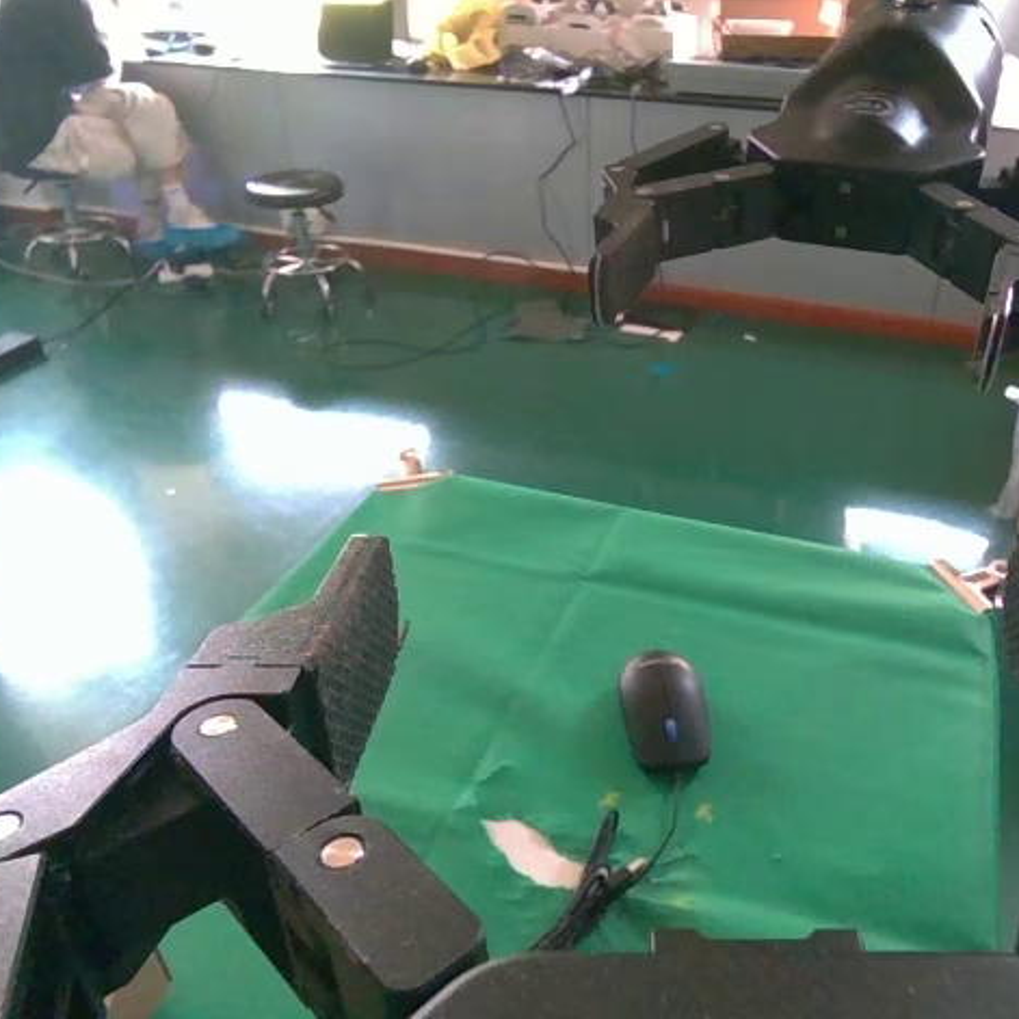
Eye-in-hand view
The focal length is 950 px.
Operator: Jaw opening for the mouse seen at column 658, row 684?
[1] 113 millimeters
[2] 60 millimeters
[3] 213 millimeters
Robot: [2] 60 millimeters
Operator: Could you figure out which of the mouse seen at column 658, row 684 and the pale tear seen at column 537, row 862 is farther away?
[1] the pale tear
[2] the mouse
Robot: [2] the mouse
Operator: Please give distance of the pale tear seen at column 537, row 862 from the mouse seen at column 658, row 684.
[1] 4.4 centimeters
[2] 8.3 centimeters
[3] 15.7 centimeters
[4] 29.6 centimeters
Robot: [3] 15.7 centimeters
